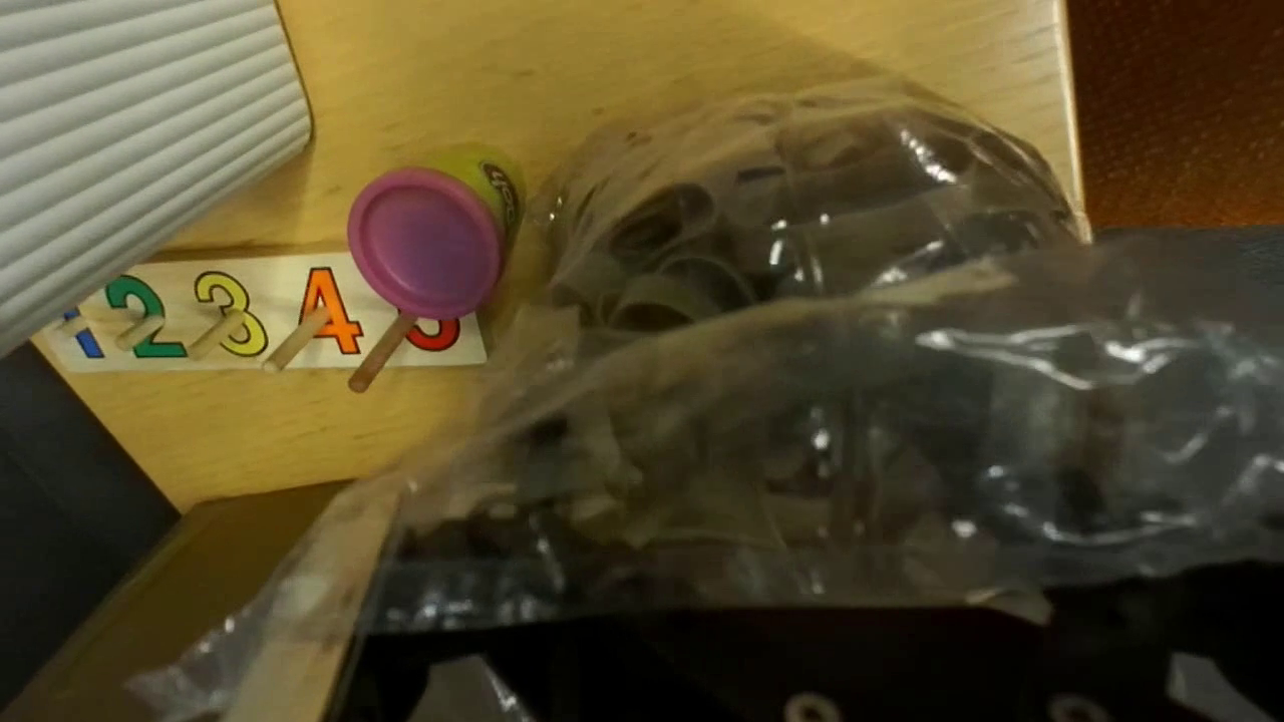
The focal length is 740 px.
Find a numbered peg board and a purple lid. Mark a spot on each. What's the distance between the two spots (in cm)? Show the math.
Numbered peg board: at (274, 287), depth ≈ 31.1 cm
Purple lid: at (425, 242), depth ≈ 23.9 cm
Offset in the image plane ≈ 8.5 cm
Depth offset = 31.1 - 23.9 = 7.2 cm
Total distance = sqrt(offset in the image plane^2 + depth offset^2) = sqrt(8.5^2 + 7.2^2) = 11.1 cm
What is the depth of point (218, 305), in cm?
32.1
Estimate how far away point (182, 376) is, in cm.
35.7
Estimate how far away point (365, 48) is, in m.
0.26
